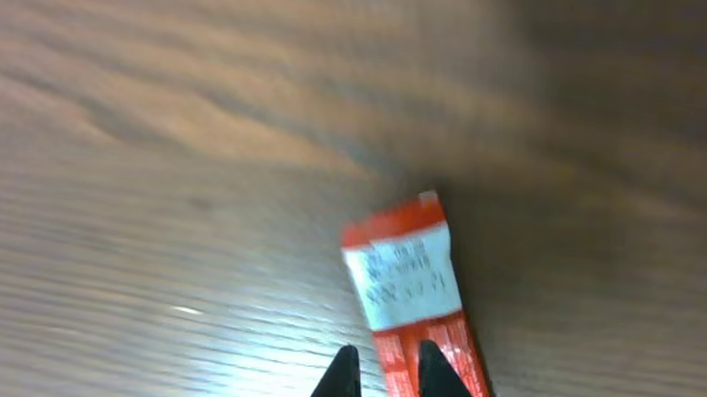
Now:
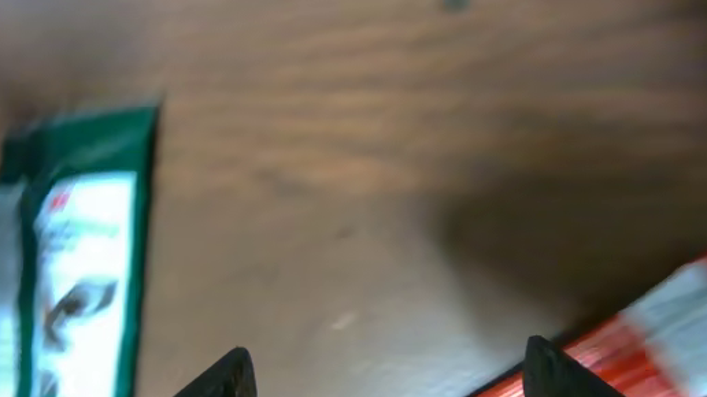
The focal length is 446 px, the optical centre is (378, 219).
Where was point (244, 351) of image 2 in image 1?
on the gripper
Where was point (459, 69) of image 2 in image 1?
[372, 37]
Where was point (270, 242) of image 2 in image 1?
[105, 200]
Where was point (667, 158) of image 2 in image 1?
[562, 182]
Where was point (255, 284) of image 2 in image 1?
[77, 249]
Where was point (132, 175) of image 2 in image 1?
out of view
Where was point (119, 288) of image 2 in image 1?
out of view
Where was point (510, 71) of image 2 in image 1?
[427, 55]
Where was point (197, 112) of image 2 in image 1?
[9, 2]
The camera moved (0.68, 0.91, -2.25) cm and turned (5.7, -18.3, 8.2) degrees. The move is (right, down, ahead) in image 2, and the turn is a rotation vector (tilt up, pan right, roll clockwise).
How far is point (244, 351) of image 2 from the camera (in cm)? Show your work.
In image 1: it moves with the camera, so can't triangulate
Depth by eye ~ 9.2 cm
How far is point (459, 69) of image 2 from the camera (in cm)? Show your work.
In image 1: (372, 37)
Lens distortion: small
Without the rotation = (372, 37) rotated by (-5.7, 18.3, -8.2) degrees = (492, 74)
Shift in x = 492 - 459 = 33 px
Pixels from centre = 492 - 378 = 114 px
Depth = (focal length * move right - pixels from centre * move ahead) / shift = (446 * 0.68 - 114 * (-2.25)) / 33 = (303.28 - (-256.5)) / 33 = 559.78 / 33 = 17.0 cm
